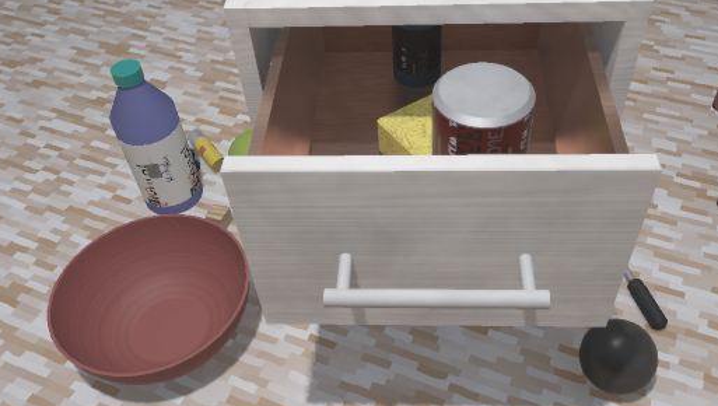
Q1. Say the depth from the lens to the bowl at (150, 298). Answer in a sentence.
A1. It's roughly 712 millimetres from the lens.

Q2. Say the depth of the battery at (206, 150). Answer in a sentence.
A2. It's roughly 845 millimetres from the lens.

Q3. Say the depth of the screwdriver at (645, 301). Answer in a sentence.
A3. It's roughly 654 millimetres from the lens.

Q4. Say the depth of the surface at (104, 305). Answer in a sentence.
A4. It's roughly 690 millimetres from the lens.

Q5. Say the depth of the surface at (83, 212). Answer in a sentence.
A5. It's roughly 815 millimetres from the lens.

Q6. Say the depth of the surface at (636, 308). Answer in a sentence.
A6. It's roughly 668 millimetres from the lens.

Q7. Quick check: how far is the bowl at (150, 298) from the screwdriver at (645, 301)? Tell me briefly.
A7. 499 millimetres

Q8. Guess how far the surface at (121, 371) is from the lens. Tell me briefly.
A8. Maybe 639 millimetres.

